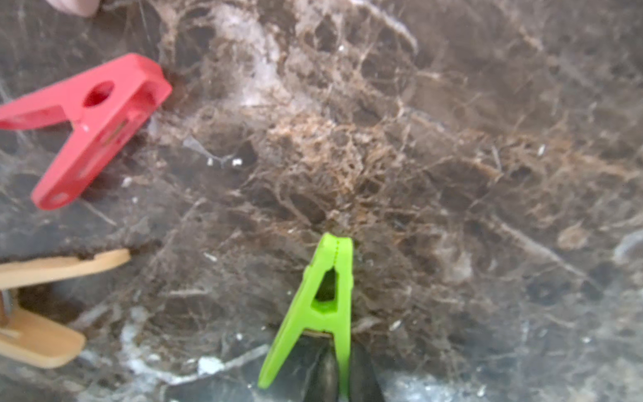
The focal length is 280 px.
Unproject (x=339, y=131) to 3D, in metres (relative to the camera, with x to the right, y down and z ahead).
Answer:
(0.006, -0.021, 0.090)

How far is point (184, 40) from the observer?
0.094 metres

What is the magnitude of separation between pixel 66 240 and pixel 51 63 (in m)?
0.057

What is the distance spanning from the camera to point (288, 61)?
9.0cm

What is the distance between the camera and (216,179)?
0.097m

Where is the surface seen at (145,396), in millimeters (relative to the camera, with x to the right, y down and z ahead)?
(-67, 70, 111)

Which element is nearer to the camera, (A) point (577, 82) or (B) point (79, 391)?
(A) point (577, 82)

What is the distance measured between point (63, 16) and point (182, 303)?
98 mm

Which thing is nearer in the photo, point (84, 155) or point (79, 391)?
point (84, 155)

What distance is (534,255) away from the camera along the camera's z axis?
0.277 ft

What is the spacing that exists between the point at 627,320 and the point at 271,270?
0.118 m

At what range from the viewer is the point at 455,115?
84 mm

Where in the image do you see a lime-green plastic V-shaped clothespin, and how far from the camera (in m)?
(326,300), 0.094 m

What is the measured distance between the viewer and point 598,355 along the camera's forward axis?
0.277 ft

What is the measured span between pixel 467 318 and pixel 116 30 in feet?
0.480

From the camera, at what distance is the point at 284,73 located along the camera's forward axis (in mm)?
90

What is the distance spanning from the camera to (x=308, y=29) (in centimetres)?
8.8
